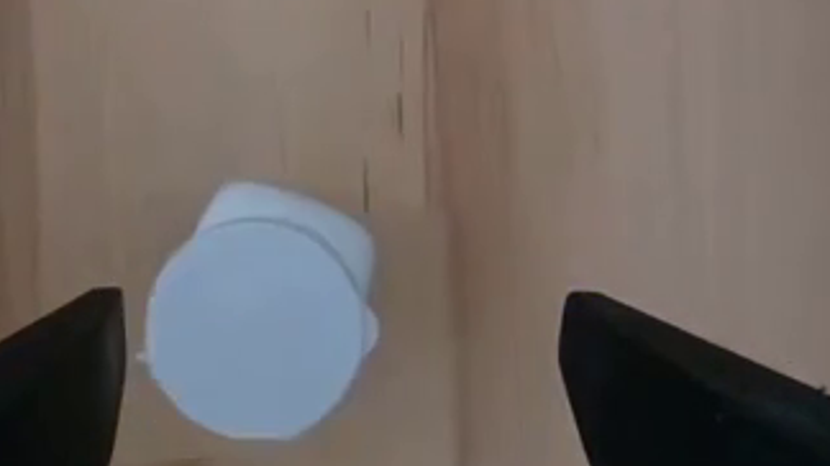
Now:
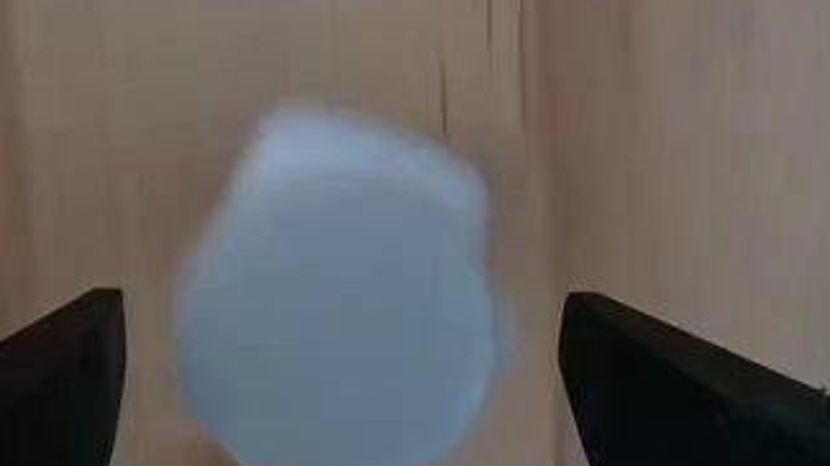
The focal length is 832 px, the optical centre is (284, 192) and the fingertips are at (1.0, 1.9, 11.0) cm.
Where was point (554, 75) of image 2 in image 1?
[451, 167]
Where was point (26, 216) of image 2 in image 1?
[36, 269]
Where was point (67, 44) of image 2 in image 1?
[77, 136]
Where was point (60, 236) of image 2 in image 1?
[60, 284]
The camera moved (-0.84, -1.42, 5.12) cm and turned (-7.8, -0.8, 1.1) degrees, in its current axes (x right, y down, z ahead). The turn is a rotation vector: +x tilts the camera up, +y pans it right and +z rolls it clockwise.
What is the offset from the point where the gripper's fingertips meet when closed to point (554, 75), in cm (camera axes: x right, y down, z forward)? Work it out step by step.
Match in image 1: (451, 167)
Lens distortion: small
Without the rotation = (451, 167) rotated by (7.8, 0.8, -1.1) degrees = (464, 49)
Parallax in x = 464 - 554 = -90 px
Pixels from centre = 464 - 284 = 180 px
Depth = (focal length * move right - pixels from centre * move ahead) / parallax = (832 * (-0.84) - 180 * 5.12) / (-90) = (-698.88 - 921.6) / (-90) = -1620.48 / (-90) = 18.0 cm
Right of the camera = (x - centre x) * depth / focal length = (554 - 284) * 18.0 / 832 = 5.8 cm
Down from the camera = (y - centre y) * depth / focal length = (75 - 192) * 18.0 / 832 = -2.5 cm
Offset = (right, down, depth) - fingertips = (5.8, -2.5, 18.0) - (1.0, 1.9, 11.0) = (4.8, -4.4, 7.0) cm
Between the fingers? no
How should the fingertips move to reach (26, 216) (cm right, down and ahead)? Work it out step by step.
Match in image 1: (36, 269)
Lens distortion: small
Without the rotation = (36, 269) rotated by (7.8, 0.8, -1.1) degrees = (50, 160)
Parallax in y = 160 - 216 = -56 px
Pixels from centre = 160 - 192 = -32 px
Depth = (focal length * move down - pixels from centre * move ahead) / parallax = (832 * (-1.42) - (-32) * 5.12) / (-56) = (-1181.44 - (-163.84)) / (-56) = -1017.6 / (-56) = 18.2 cm
Right of the camera = (x - centre x) * depth / focal length = (26 - 284) * 18.2 / 832 = -5.6 cm
Down from the camera = (y - centre y) * depth / focal length = (216 - 192) * 18.2 / 832 = 0.5 cm
Offset = (right, down, depth) - fingertips = (-5.6, 0.5, 18.2) - (1.0, 1.9, 11.0) = (-6.6, -1.4, 7.2) cm
Between the fingers? no
